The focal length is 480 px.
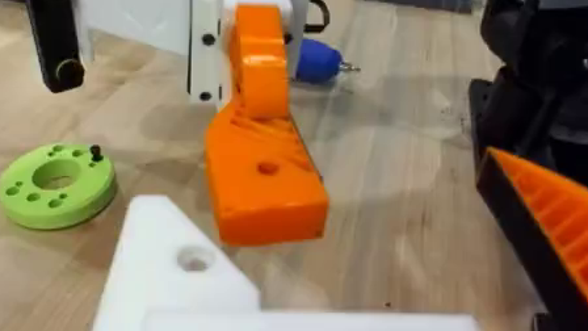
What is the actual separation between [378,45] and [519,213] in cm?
49.4

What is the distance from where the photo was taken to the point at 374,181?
43.9 centimetres

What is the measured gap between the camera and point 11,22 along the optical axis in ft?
2.053

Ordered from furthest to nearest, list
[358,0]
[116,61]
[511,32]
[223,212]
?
[358,0], [116,61], [511,32], [223,212]

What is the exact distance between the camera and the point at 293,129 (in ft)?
0.645

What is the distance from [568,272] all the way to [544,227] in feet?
0.058

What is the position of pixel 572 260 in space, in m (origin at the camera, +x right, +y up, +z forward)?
(0.088, -0.030, 0.160)

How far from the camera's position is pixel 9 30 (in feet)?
1.984

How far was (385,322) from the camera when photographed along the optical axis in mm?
109

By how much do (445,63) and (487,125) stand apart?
179mm

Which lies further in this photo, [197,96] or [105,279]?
[105,279]

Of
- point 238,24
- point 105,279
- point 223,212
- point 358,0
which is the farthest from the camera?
point 358,0

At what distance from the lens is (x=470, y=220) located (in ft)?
1.353

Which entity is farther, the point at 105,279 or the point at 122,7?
the point at 105,279

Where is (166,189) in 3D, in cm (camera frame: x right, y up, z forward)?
(-11.0, -2.1, 40.4)

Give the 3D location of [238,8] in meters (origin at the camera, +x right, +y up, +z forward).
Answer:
(-0.025, 0.069, 0.206)

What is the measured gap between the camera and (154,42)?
304 millimetres

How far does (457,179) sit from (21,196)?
1.218 ft

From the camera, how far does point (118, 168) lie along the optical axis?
0.418m

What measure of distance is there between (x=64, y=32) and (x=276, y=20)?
0.191 m

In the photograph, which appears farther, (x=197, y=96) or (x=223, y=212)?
(x=197, y=96)

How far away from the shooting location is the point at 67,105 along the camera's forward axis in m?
0.486

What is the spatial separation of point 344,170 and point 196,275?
0.331m
